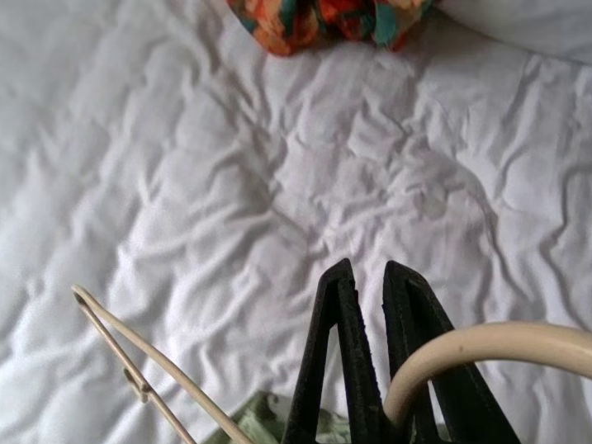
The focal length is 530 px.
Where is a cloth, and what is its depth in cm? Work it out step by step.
Position in the image: (291, 25)
Opposite edges: (245, 27), (412, 27)
Size in the image = 412 - 245 = 167 px
True size: about 20.0 cm
Depth = focal length * true size / size in the image = 530 * 20.0 / 167 = 63.5 cm
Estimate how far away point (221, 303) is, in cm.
52.1
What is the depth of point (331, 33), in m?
0.642
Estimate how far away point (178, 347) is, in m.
0.505
